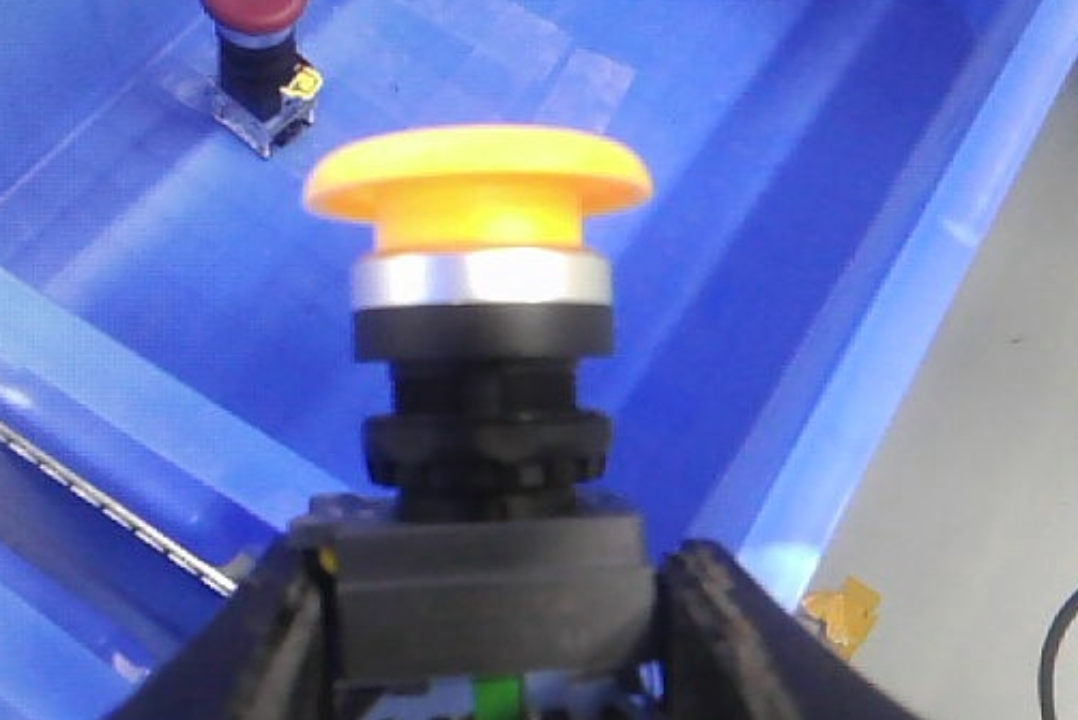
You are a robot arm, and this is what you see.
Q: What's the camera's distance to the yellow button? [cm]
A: 11.2 centimeters.
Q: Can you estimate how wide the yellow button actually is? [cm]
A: 1.3 centimeters.
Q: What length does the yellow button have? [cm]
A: 3.9 centimeters.
